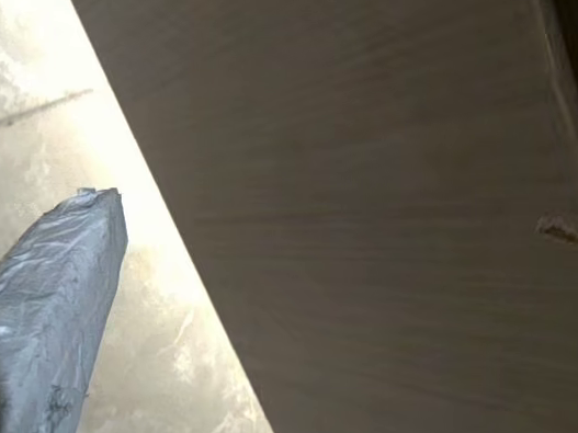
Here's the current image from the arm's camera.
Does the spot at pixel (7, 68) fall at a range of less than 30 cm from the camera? No
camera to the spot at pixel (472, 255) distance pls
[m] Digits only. 0.172
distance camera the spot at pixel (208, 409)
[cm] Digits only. 56.7
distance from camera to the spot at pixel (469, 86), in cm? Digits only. 15.0
